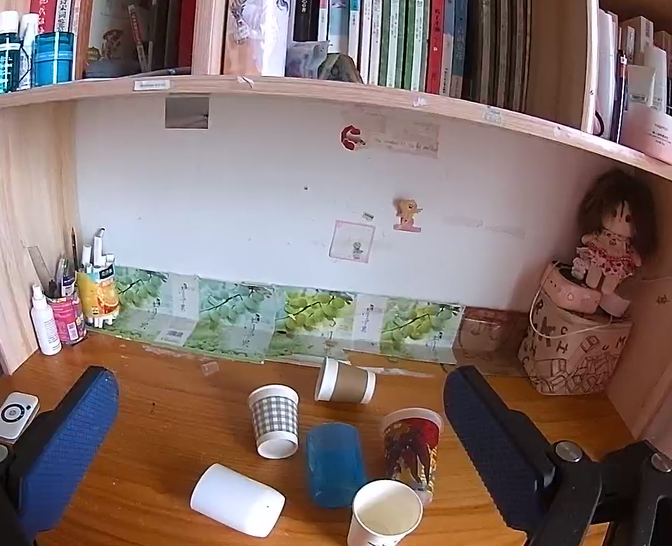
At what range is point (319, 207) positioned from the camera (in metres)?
0.668

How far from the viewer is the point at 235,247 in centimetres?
69.8

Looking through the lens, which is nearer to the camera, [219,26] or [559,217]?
[219,26]

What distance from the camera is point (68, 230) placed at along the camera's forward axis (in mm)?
632

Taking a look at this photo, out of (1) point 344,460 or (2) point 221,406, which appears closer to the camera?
(1) point 344,460

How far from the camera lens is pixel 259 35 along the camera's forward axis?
0.318 m

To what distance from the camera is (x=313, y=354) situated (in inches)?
27.96

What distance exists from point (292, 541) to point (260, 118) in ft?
2.030

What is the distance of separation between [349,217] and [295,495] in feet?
1.486

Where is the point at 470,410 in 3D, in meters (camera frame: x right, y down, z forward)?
(0.038, 0.037, 0.098)

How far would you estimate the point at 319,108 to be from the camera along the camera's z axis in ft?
1.969

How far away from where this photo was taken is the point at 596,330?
0.593 m

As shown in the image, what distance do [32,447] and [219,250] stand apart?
0.662m

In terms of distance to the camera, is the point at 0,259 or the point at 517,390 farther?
the point at 517,390

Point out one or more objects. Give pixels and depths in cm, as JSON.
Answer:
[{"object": "blue cup", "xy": [335, 465], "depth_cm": 42.5}, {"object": "spray bottle", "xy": [46, 319], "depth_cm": 54.0}, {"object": "brown paper cup", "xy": [344, 380], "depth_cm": 57.6}, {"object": "checked cup", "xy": [273, 420], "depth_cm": 47.4}, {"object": "white paper cup", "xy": [382, 519], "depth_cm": 36.5}, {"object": "doll", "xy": [612, 248], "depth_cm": 58.9}]

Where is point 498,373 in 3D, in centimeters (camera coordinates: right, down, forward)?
(32.9, 19.9, 71.5)

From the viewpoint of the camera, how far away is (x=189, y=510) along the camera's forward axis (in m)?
0.376

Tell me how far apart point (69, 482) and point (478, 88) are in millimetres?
534
